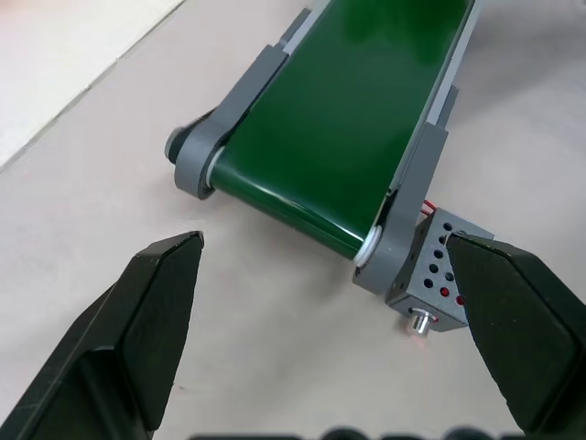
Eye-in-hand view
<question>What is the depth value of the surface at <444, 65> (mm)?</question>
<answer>approx. 215 mm</answer>
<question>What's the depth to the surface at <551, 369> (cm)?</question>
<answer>approx. 6.2 cm</answer>
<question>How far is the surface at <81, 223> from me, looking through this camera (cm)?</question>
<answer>approx. 21.2 cm</answer>
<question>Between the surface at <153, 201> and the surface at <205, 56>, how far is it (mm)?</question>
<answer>approx. 129 mm</answer>
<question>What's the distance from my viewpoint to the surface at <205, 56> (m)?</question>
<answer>approx. 0.278 m</answer>
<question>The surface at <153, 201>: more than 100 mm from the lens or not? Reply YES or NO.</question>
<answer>YES</answer>
